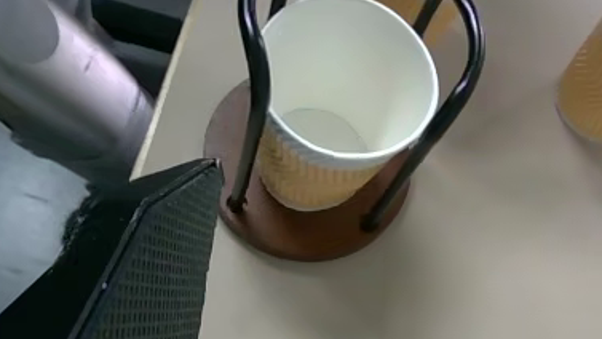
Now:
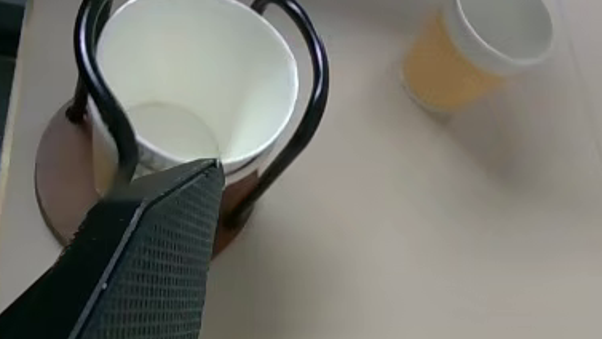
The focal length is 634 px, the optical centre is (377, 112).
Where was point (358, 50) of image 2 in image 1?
[514, 73]
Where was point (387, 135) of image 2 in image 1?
[535, 164]
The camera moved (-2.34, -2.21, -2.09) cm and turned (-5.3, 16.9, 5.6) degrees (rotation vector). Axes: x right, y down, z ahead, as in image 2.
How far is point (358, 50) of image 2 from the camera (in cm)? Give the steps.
In image 1: (514, 73)
Lens distortion: small
With the camera's turn undone = (514, 73) rotated by (5.3, -16.9, -5.6) degrees = (318, 11)
Disparity in x = 318 − 358 = -40 px
Pixels from centre = 318 − 377 = -59 px
Depth = (focal length × move right − pixels from centre × move ahead) / disparity = (634 × (-2.34) − (-59) × (-2.09)) / (-40) = (-1483.56 − 123.31) / (-40) = -1606.87 / (-40) = 40.2 cm
